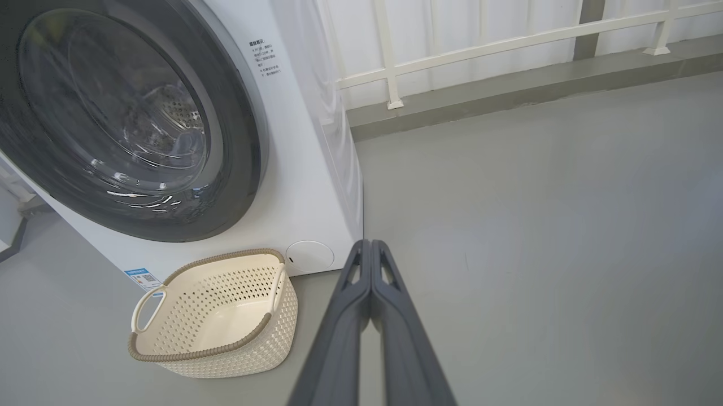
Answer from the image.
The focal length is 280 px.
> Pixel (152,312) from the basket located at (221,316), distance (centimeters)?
13.6cm
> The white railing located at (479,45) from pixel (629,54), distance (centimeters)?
63.7cm
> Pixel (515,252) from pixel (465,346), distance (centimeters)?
23.6cm
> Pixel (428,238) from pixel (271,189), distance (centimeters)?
38.1cm
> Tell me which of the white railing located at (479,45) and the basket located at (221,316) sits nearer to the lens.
the basket
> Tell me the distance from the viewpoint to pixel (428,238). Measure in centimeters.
67.2cm
